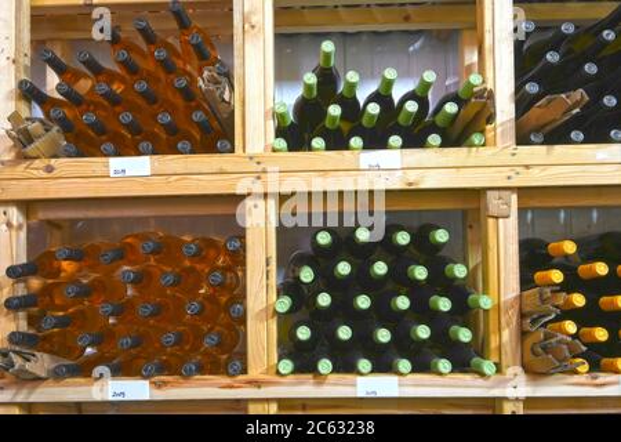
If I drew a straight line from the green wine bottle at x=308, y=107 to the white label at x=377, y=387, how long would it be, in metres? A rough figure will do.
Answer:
0.6 m
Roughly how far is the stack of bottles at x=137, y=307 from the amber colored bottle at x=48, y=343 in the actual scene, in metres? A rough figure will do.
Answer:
0.2 m
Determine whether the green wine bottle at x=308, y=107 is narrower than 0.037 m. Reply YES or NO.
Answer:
NO
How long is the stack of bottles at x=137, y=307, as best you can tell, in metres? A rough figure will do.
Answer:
0.5 m
